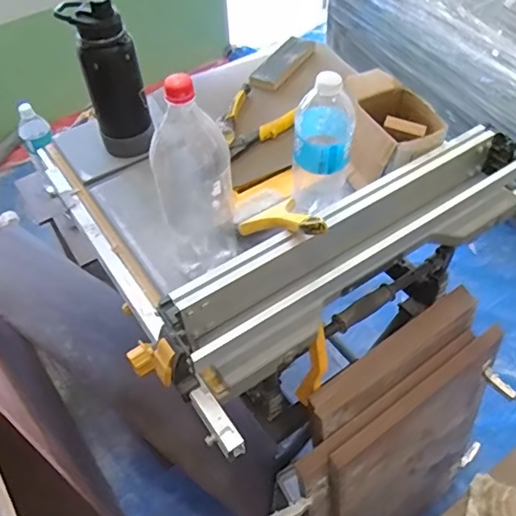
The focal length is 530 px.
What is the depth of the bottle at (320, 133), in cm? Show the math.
Endpoints: (327, 71), (317, 213)
Physical span ≈ 19.7 cm
Apparent span = √((327 − 317)² + (213 − 71)²) = 142 px
Distance from the camera = focal length × physical span ÷ apparent span = 530 × 19.7 ÷ 142 = 73.5 cm
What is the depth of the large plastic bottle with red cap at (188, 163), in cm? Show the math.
Endpoints: (167, 77), (218, 265)
Physical span ≈ 24.5 cm
Apparent span = √((218 − 167)² + (265 − 77)²) = 195 px
Distance from the camera = focal length × physical span ÷ apparent span = 530 × 24.5 ÷ 195 = 66.6 cm
